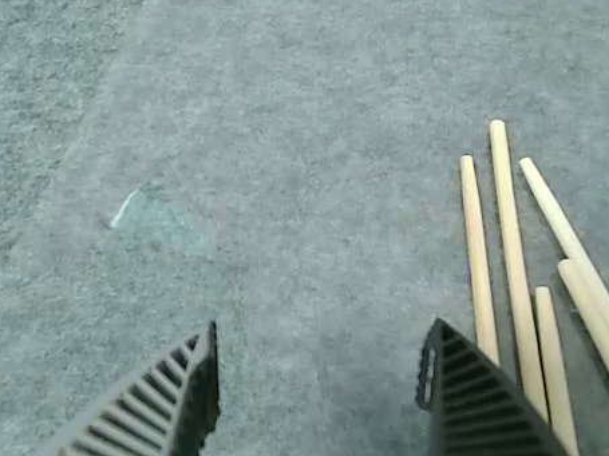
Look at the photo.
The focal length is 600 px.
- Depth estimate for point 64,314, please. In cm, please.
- It's roughly 21.5 cm from the lens.
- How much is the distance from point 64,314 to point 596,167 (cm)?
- About 19.9 cm, straight-line.
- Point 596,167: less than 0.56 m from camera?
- yes
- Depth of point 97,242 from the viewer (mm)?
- 229 mm, roughly.
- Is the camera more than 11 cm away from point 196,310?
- yes
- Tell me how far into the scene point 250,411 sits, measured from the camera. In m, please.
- It's roughly 0.192 m from the lens.
